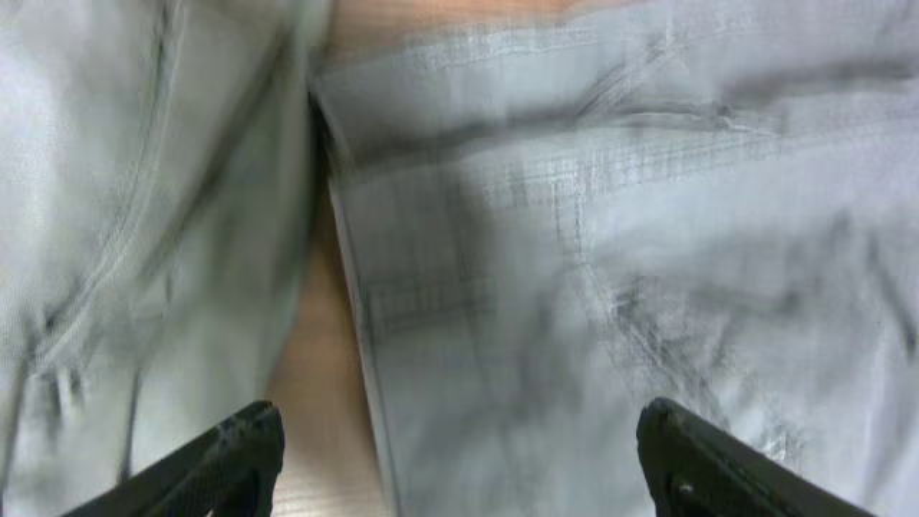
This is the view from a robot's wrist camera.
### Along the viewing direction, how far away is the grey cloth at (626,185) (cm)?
The distance from the camera to the grey cloth at (626,185) is 23 centimeters.

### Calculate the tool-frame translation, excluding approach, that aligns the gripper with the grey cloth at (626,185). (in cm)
The gripper is lined up with the grey cloth at (626,185) once it moves 8 centimeters right and 0 centimeters up.

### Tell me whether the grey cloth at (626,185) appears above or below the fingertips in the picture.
The grey cloth at (626,185) appears above the fingertips in the picture.

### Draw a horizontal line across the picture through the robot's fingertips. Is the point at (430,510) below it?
Yes.

